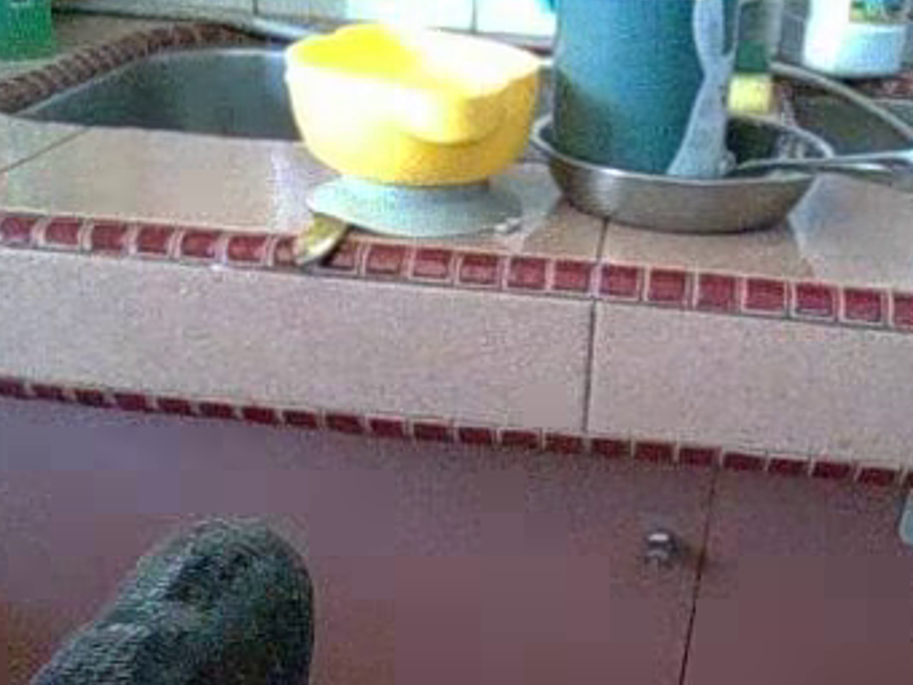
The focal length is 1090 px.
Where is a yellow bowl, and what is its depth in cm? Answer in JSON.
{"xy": [409, 108], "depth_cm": 41.0}
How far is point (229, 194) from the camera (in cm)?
48.7
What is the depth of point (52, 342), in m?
0.464
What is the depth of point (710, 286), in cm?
43.5
